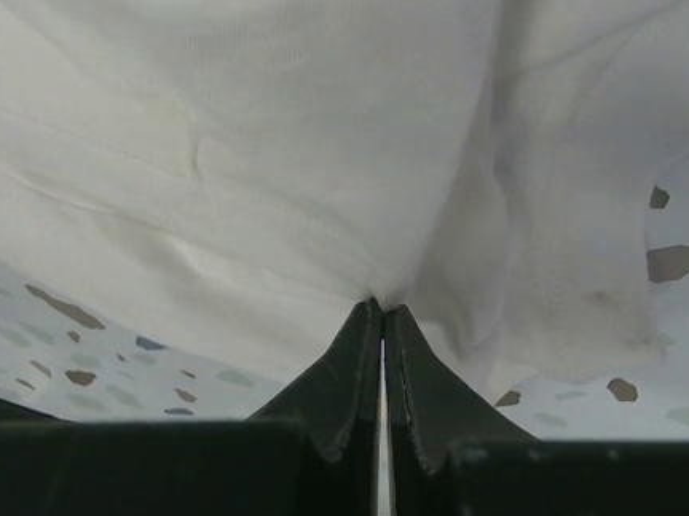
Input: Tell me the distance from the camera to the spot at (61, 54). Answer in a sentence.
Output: The spot at (61, 54) sits 13.0 cm from the camera.
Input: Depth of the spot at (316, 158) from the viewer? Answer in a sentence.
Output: Along the camera's viewing axis, the spot at (316, 158) is 12.7 cm out.
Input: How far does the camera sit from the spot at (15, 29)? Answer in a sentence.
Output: In camera coordinates, the spot at (15, 29) has a depth of 12.8 cm.
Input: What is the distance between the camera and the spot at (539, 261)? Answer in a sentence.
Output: Seen from the camera, the spot at (539, 261) lies at a depth of 14.2 cm.
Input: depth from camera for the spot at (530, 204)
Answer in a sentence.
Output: The spot at (530, 204) is at a depth of 13.4 cm.
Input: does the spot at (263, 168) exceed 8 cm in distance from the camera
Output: yep
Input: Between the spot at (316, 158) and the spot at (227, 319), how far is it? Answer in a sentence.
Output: Measured in 3D, the distance from the spot at (227, 319) to the spot at (316, 158) is 6.5 cm.
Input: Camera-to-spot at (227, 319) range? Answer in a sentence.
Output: The spot at (227, 319) lies at roughly 17.3 cm from the camera.
